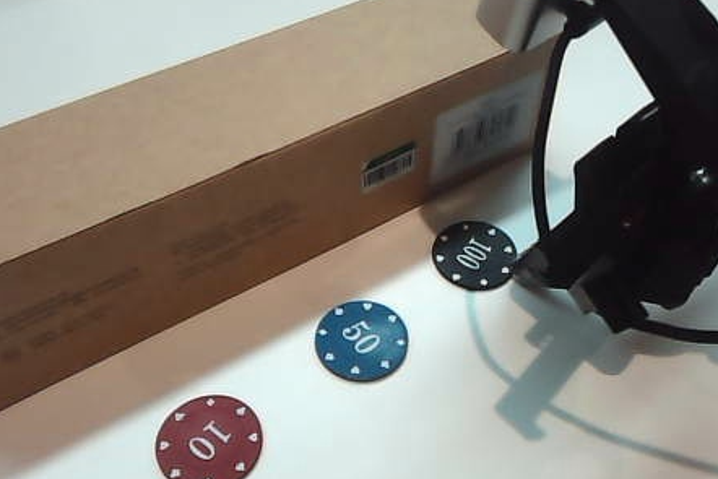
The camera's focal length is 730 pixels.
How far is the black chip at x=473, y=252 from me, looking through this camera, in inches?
13 inches
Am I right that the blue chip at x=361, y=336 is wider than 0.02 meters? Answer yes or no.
yes
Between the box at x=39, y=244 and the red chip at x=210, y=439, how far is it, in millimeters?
90 millimeters
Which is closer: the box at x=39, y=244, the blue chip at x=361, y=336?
the box
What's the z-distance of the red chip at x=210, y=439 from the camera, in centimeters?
27 centimeters
